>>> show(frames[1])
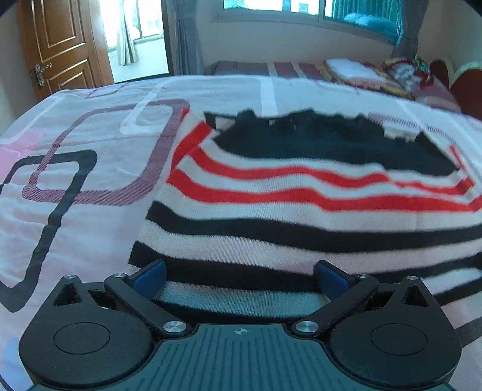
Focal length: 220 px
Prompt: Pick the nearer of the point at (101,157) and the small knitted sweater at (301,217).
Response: The small knitted sweater at (301,217)

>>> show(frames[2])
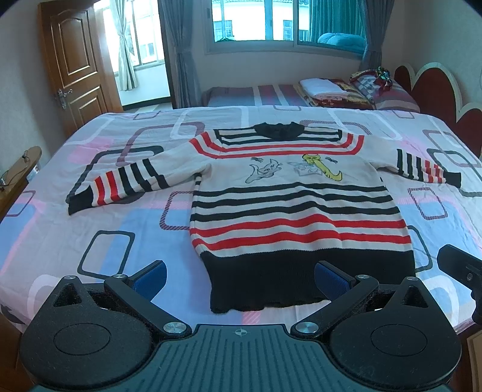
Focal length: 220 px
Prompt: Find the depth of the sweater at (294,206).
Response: 41.4 centimetres

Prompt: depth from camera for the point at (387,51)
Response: 152.4 centimetres

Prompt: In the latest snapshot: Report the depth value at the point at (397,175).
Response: 48.4 centimetres

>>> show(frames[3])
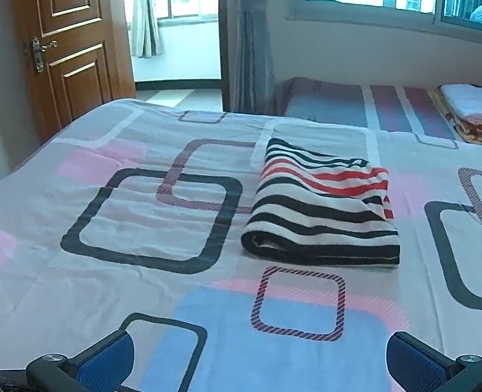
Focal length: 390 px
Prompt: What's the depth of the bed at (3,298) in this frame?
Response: 43.9 centimetres

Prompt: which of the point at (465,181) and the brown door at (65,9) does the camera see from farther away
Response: The brown door at (65,9)

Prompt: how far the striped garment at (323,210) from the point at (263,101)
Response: 174.3 centimetres

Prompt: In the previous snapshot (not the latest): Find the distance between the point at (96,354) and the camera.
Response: 4.1 centimetres

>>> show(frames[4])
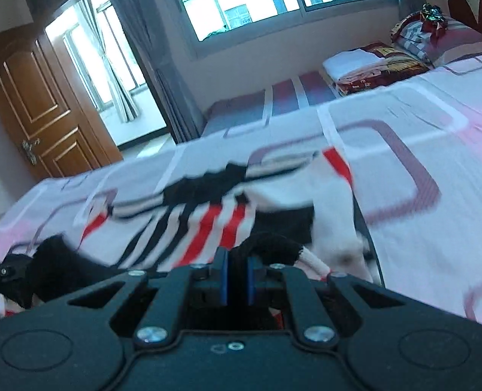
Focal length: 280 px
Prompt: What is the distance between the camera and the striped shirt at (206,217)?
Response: 36.2 centimetres

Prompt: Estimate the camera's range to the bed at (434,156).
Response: 31.7 centimetres

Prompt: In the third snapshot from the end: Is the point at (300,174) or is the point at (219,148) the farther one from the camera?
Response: The point at (219,148)

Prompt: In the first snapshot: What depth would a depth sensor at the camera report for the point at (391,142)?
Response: 26.5 centimetres

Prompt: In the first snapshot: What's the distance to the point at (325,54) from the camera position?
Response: 143.8 centimetres

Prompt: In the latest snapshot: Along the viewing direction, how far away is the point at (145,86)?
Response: 344.2 centimetres

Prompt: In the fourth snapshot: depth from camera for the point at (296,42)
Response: 170.4 centimetres

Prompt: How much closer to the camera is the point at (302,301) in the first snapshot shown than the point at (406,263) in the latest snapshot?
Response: 10.5 centimetres

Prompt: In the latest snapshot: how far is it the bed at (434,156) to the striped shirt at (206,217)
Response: 32.1 centimetres

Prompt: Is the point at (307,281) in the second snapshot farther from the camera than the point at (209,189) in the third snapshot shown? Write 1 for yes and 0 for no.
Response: 0

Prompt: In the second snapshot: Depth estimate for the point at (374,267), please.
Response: 31.2 centimetres

